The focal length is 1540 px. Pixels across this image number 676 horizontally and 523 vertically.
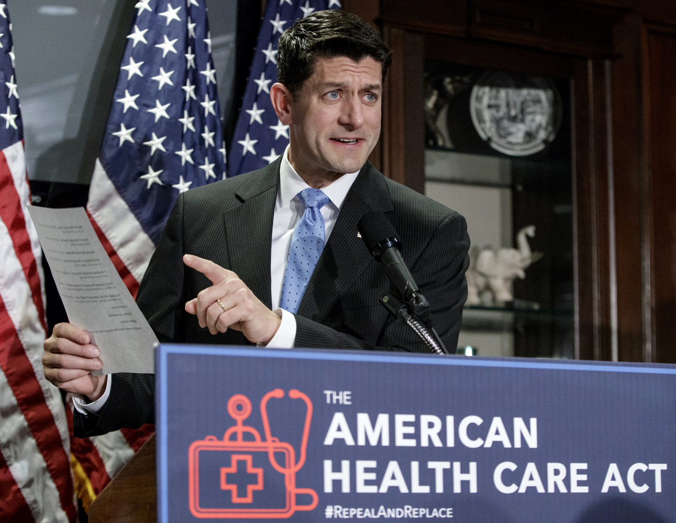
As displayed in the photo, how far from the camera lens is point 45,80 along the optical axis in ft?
17.1

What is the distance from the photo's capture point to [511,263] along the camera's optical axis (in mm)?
6102

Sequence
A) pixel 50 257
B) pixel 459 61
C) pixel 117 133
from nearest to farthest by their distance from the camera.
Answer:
pixel 50 257, pixel 117 133, pixel 459 61

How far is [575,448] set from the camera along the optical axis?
182 centimetres

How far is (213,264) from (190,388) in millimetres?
648

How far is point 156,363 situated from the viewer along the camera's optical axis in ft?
5.08

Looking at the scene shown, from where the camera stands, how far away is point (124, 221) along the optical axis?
190 inches

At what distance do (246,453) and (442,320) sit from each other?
1.67 meters

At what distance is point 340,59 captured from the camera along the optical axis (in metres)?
3.42

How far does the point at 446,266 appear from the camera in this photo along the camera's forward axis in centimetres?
333

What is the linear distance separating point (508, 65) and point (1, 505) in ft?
9.14

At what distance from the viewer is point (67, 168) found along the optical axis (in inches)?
204

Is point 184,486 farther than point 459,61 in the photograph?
No

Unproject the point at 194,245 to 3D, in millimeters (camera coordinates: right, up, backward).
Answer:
(-321, 36, -3439)

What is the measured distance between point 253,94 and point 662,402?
11.8ft

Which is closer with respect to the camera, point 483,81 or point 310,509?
point 310,509

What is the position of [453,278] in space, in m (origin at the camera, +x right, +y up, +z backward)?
(0.25, -0.04, -3.36)

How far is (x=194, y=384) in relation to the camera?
158cm

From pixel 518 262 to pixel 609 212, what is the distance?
0.45 metres

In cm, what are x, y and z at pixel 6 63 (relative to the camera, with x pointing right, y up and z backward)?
(-98, 59, -458)

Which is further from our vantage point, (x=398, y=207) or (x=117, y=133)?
(x=117, y=133)

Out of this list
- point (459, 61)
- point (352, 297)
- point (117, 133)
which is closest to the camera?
point (352, 297)

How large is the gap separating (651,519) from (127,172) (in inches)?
126
